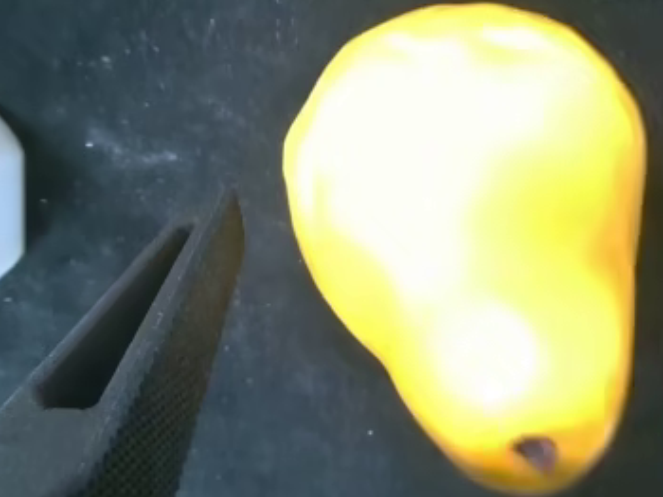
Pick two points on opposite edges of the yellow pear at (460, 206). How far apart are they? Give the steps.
Real size ≈ 6.7 cm
Edge pixels: (443, 450), (475, 4)
Size in pixels = √((475 − 443)² + (450 − 4)²) = 447 px
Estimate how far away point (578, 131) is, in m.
0.087
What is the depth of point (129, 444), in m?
0.077
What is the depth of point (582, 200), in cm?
8.5
